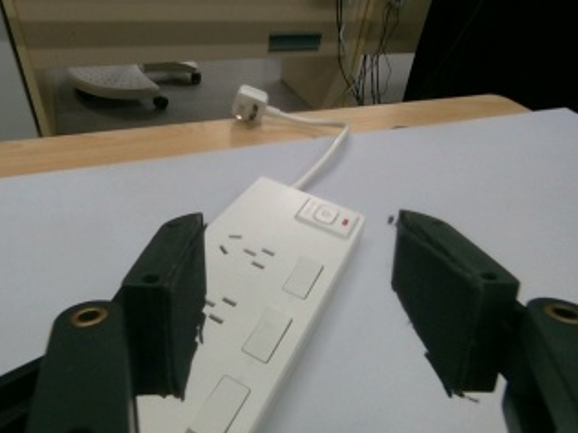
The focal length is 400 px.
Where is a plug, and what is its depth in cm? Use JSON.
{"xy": [249, 105], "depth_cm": 43.9}
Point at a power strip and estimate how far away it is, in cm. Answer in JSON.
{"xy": [282, 238], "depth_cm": 25.0}
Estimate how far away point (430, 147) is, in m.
0.412
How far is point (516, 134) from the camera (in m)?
0.456
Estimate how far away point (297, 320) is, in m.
0.205
